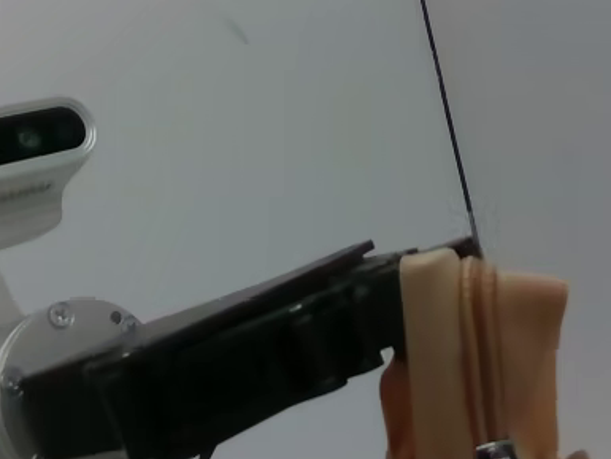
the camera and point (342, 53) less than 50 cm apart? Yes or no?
No
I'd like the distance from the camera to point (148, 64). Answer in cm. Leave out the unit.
75.2
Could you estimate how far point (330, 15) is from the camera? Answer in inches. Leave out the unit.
31.4
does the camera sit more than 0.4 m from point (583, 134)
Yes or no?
Yes
